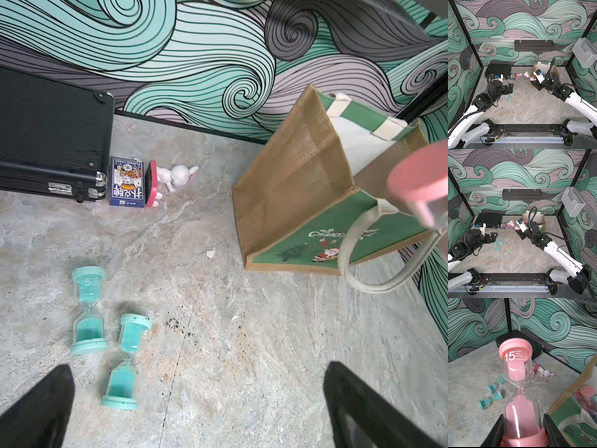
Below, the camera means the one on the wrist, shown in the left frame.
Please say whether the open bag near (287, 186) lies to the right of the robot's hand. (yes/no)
Yes.
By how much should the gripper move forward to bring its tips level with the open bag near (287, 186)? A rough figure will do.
0.31 meters.
